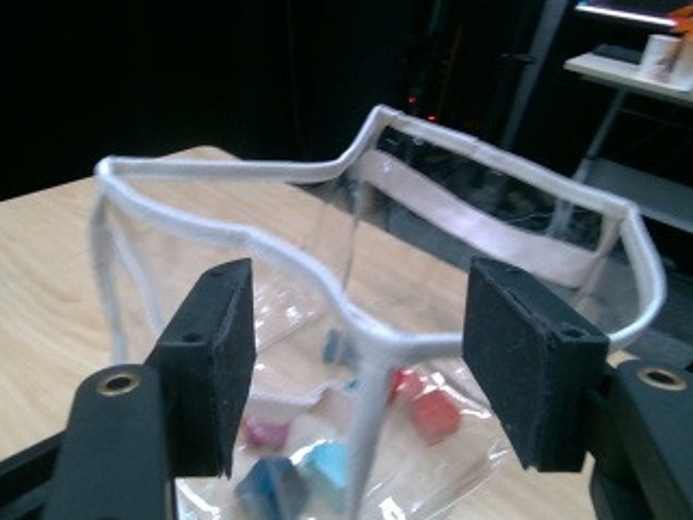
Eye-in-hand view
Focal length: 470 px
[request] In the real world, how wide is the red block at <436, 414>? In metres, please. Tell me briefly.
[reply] About 0.037 m, judging by the image.
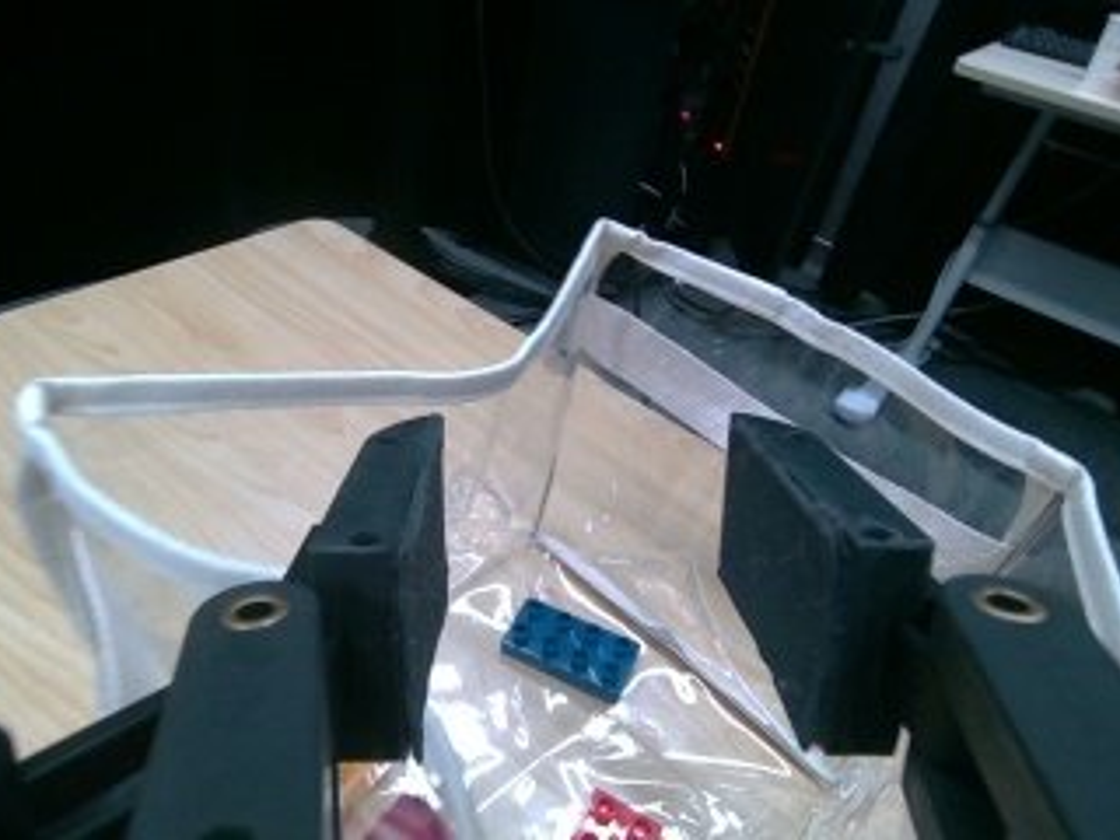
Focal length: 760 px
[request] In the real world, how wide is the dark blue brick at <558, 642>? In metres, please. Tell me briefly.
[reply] About 0.029 m, judging by the image.
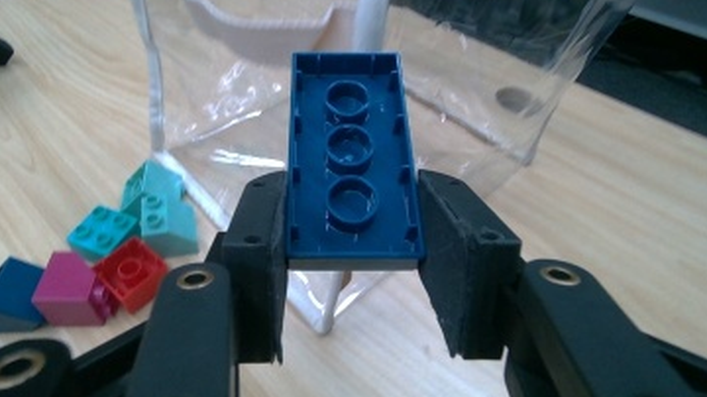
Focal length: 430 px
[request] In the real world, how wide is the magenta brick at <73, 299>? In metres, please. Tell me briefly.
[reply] About 0.034 m, judging by the image.
